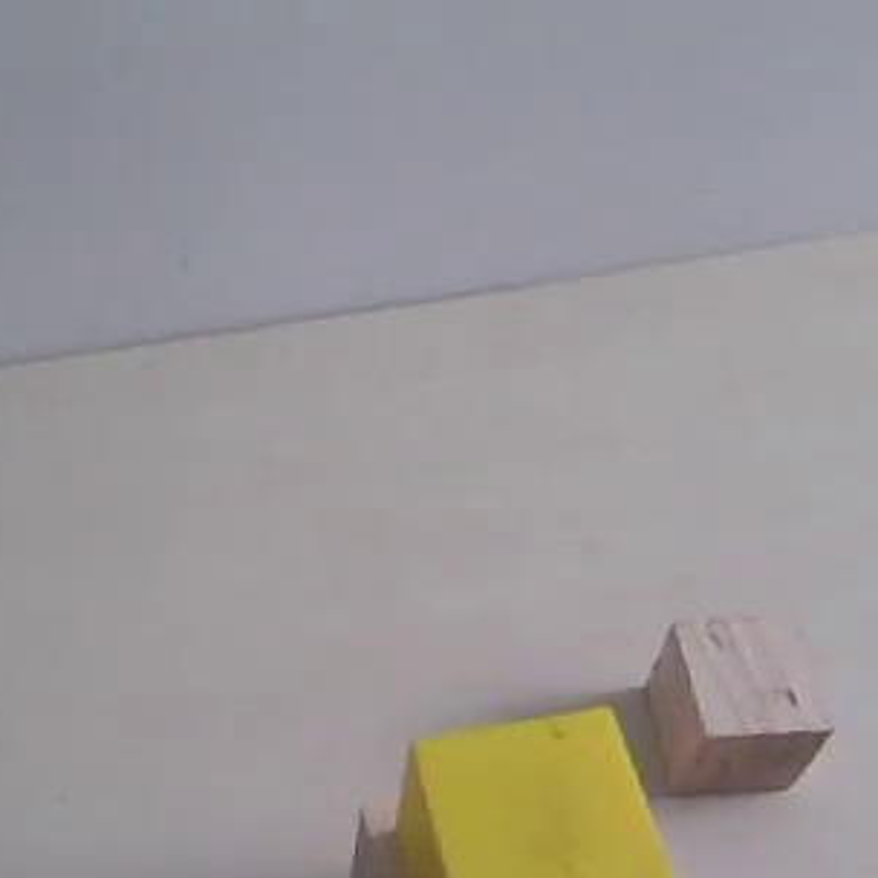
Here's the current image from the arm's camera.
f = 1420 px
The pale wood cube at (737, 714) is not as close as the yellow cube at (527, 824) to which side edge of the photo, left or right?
left
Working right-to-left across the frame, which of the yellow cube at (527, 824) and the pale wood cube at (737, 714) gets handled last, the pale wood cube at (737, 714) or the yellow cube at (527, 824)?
the yellow cube
